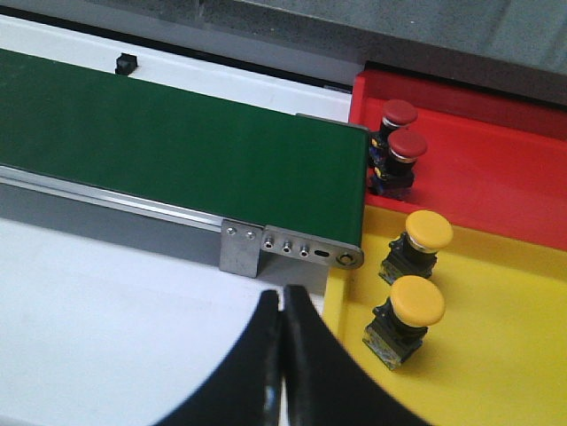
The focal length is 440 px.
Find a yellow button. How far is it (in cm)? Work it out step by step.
Location: (418, 302)
Edges: (391, 300), (444, 300)
Apparent span = 444 - 391 = 53 px
Actual span ≈ 3.7 cm
Distance = focal length * actual span / apparent span = 440 * 3.7 / 53 = 30.7 cm
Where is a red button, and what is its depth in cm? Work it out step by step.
Location: (400, 113)
Edges: (383, 112), (416, 112)
Apparent span = 416 - 383 = 33 px
Actual span ≈ 3.5 cm
Distance = focal length * actual span / apparent span = 440 * 3.5 / 33 = 46.7 cm
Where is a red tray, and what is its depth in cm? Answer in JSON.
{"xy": [494, 177], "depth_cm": 51.8}
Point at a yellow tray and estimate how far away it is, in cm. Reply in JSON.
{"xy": [489, 366], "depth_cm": 35.7}
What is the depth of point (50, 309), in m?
0.345
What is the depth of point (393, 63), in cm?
55.5
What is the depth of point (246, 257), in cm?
36.7
